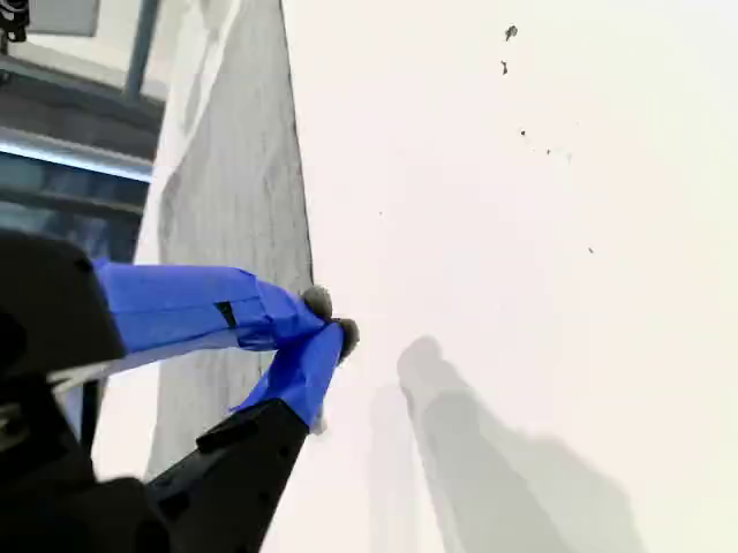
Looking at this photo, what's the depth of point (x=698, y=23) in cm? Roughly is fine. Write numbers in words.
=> ten centimetres
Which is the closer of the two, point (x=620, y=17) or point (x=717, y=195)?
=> point (x=717, y=195)
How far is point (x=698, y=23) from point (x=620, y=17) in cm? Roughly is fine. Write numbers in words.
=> two centimetres
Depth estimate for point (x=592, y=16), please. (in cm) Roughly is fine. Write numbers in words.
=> twelve centimetres
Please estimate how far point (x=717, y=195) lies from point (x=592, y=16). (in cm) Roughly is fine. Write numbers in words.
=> six centimetres
